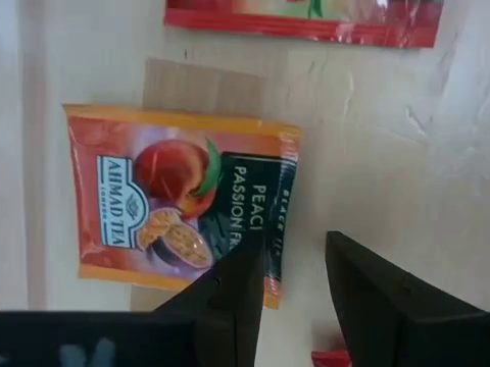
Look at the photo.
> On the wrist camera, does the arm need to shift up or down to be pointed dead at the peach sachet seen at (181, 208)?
Go up to aim at the peach sachet seen at (181, 208).
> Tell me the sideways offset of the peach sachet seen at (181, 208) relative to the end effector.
It comes to 3.8 centimeters to the left.
